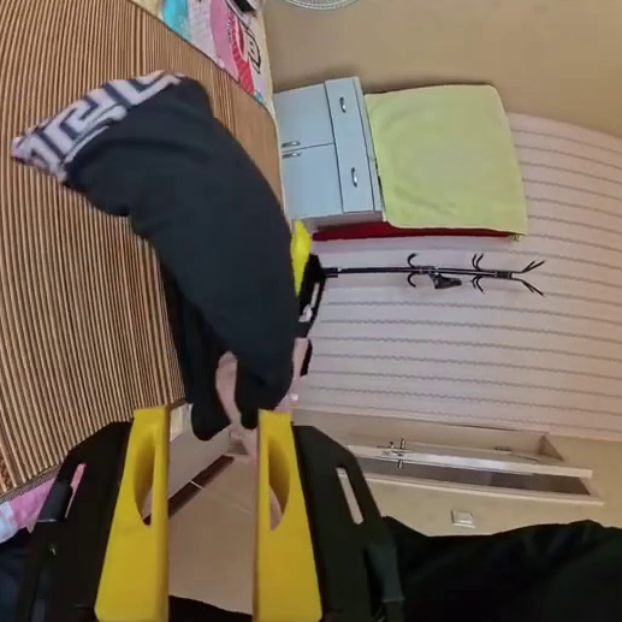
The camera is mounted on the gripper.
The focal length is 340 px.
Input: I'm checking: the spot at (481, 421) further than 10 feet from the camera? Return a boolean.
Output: False
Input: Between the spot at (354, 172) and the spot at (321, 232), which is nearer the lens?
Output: spot at (354, 172)
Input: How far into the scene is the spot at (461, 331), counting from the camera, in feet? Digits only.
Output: 7.4
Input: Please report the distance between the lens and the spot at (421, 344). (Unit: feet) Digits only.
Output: 7.6
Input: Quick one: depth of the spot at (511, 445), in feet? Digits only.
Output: 7.2
